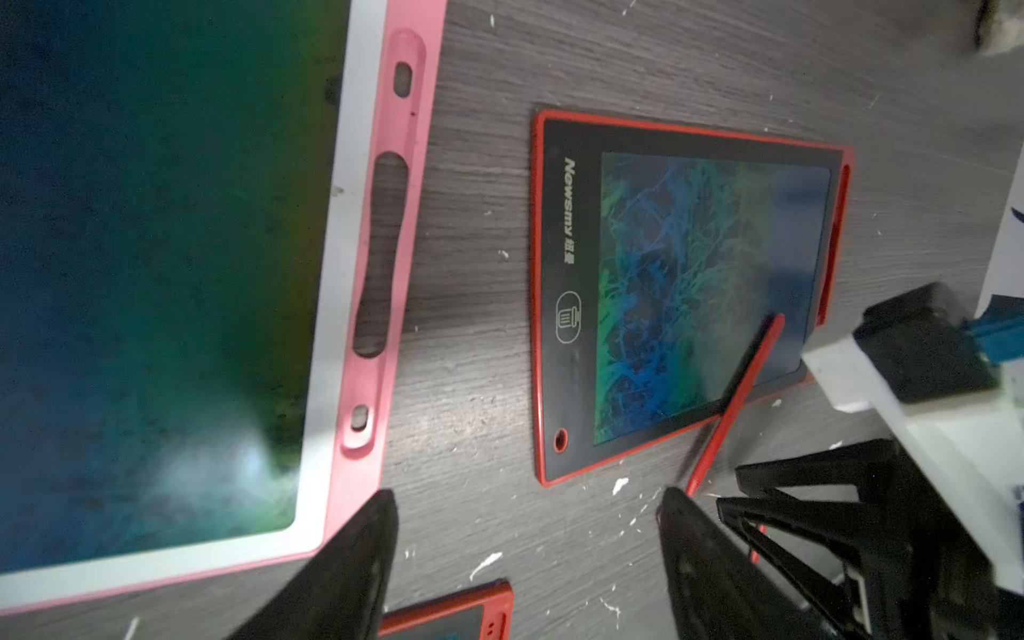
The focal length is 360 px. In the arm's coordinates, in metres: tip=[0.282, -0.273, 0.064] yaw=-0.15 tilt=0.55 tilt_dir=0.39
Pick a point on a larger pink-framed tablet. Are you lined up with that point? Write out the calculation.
Larger pink-framed tablet: pixel (332, 288)
Going straight down, the gripper lands at: (458, 430)
Error right in the picture ≈ -0.038 m
Error up in the picture ≈ 0.054 m
Picture right, in the arm's axes = (cos(yaw), sin(yaw)) = (cos(-0.15), sin(-0.15)) = (0.989, -0.149)
Picture up, in the arm's axes = (-sin(yaw), cos(yaw)) = (0.149, 0.989)
Move = error right * picture right + error up * picture up = -0.038 * (0.989, -0.149) + 0.054 * (0.149, 0.989) = (-0.030, 0.059) m
Target = tip + move = (0.282, -0.273) + (-0.030, 0.059) = (0.252, -0.214) m
Distance to move = sqrt((-0.030)^2 + 0.059^2) = 0.066 m
Lined up (within 0.02 m)? 0.066 >= 0.02, so no
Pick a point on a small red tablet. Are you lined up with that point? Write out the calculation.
Small red tablet: pixel (554, 265)
Going straight down, the gripper lands at: (458, 430)
Error right in the picture ≈ 0.039 m
Error up in the picture ≈ 0.057 m
Picture right, in the arm's axes = (cos(yaw), sin(yaw)) = (cos(-0.15), sin(-0.15)) = (0.989, -0.149)
Picture up, in the arm's axes = (-sin(yaw), cos(yaw)) = (0.149, 0.989)
Move = error right * picture right + error up * picture up = 0.039 * (0.989, -0.149) + 0.057 * (0.149, 0.989) = (0.047, 0.051) m
Target = tip + move = (0.282, -0.273) + (0.047, 0.051) = (0.329, -0.222) m
Distance to move = sqrt(0.047^2 + 0.051^2) = 0.069 m
Lined up (within 0.02 m)? 0.069 >= 0.02, so no
